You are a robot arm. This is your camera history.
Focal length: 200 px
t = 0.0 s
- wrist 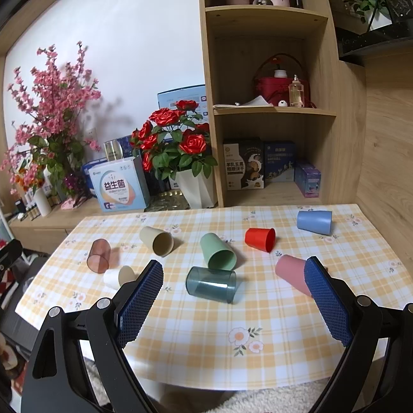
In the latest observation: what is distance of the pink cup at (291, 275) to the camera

About 0.386 meters from the camera.

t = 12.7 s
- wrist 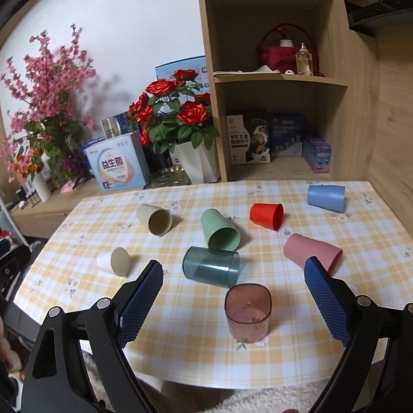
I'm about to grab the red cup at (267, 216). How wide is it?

About 0.057 meters across.

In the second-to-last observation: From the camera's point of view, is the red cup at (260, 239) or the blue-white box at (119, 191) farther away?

I'd go with the blue-white box.

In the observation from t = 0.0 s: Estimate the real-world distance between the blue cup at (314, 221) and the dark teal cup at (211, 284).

Looks like 0.351 meters.

